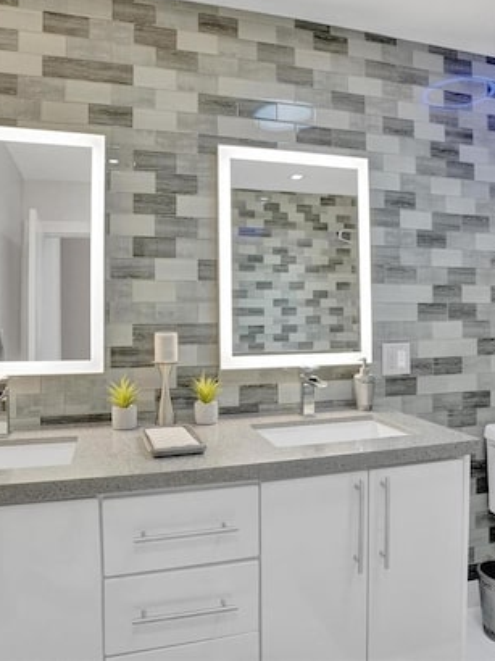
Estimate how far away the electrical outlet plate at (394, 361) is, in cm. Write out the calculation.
Opposite edges: (396, 342), (396, 376)
Real size ~ 14.8 cm
Size in pixels = 376 - 342 = 34 px
Focal length ~ 470 px
Distance = focal length * real size / size in pixels = 470 * 14.8 / 34 = 204.6 cm
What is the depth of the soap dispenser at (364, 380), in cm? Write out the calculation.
Opposite edges: (363, 357), (363, 411)
Real size ~ 22.1 cm
Size in pixels = 411 - 357 = 54 px
Distance = focal length * real size / size in pixels = 470 * 22.1 / 54 = 192.4 cm
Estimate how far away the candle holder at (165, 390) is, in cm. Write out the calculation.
Opposite edges: (165, 363), (165, 425)
Real size ~ 22.5 cm
Size in pixels = 425 - 363 = 62 px
Distance = focal length * real size / size in pixels = 470 * 22.5 / 62 = 170.6 cm
